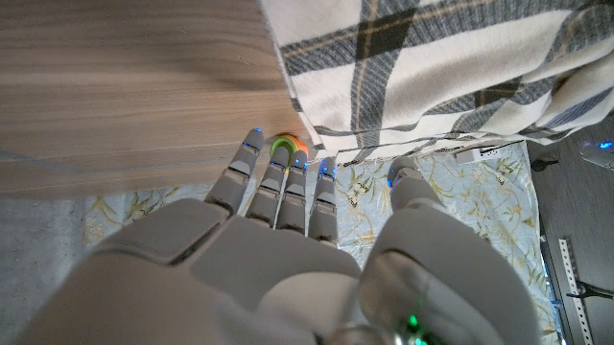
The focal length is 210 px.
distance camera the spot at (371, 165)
roughly 77.9 cm
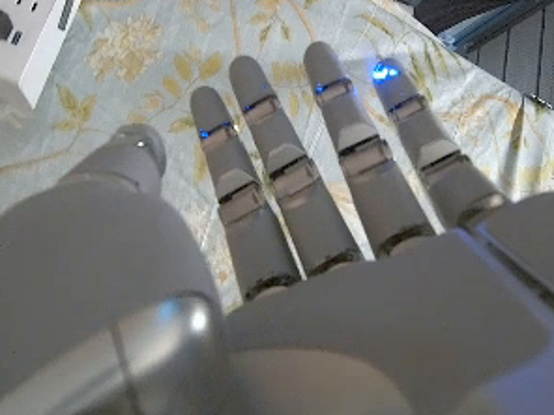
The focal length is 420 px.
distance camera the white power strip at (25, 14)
roughly 38.6 cm
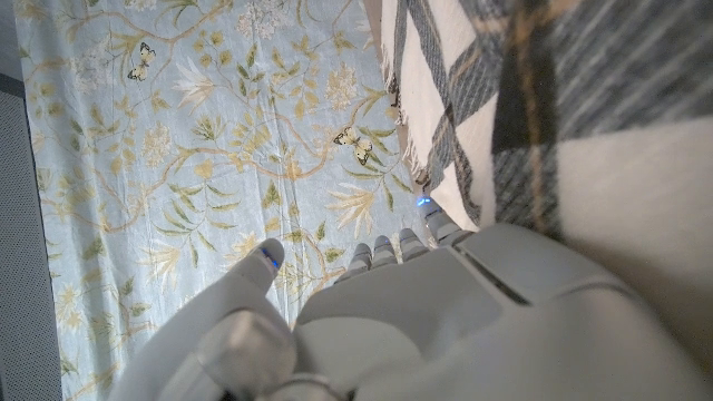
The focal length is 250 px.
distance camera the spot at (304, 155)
roughly 53.2 cm
